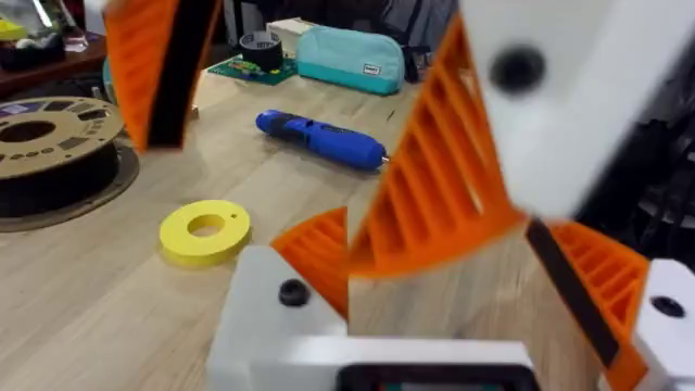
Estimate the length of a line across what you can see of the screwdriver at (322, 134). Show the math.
True span: about 4.2 cm
Edges: (317, 153), (326, 124)
Span in pixels = sqrt((326 - 317)^2 + (153 - 124)^2) = 30 px
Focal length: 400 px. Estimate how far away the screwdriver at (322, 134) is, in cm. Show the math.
Depth = focal length * true span / span in pixels = 400 * 4.2 / 30 = 56.0 cm
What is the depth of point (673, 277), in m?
0.148
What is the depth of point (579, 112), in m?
0.089
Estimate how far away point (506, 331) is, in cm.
33.6
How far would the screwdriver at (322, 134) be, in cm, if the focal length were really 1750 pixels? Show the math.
Depth = focal length * true span / span in pixels = 1750 * 4.2 / 30 = 245.0 cm
